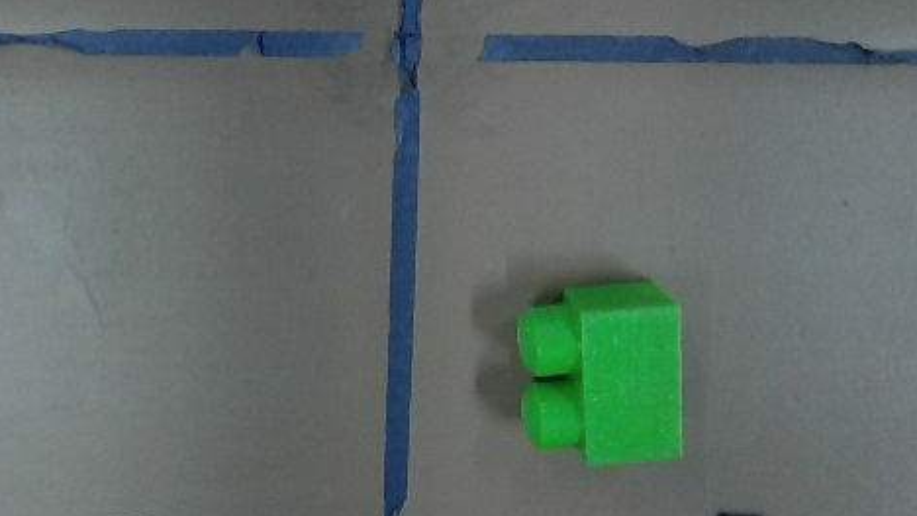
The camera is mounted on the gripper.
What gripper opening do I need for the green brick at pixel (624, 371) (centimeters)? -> Around 6.2 cm.
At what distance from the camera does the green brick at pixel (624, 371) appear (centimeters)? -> Around 34.1 cm.
